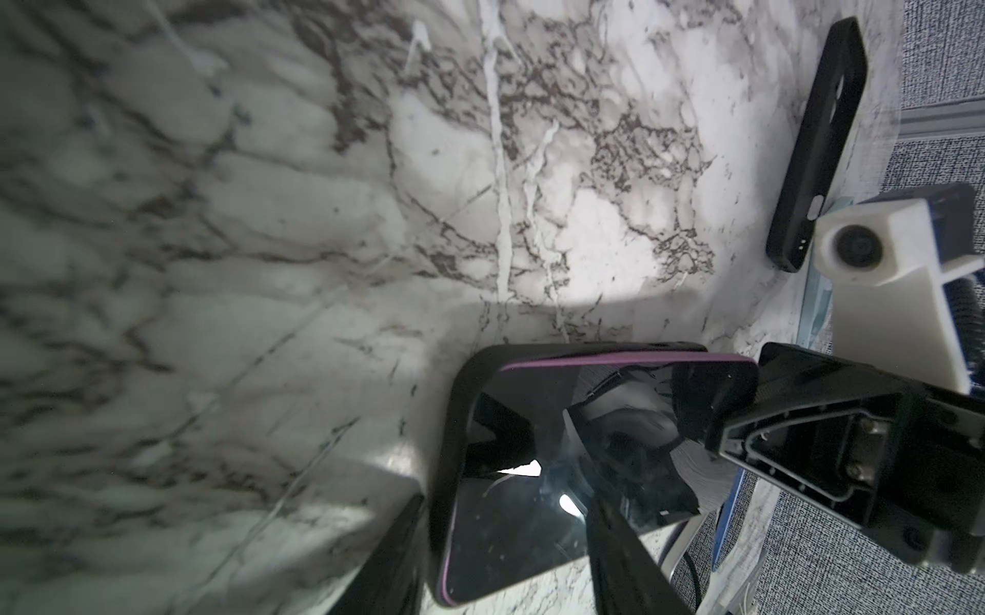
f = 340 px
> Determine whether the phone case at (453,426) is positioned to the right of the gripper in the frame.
No.
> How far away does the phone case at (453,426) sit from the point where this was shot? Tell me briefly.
The camera is 9.2 cm from the phone case at (453,426).
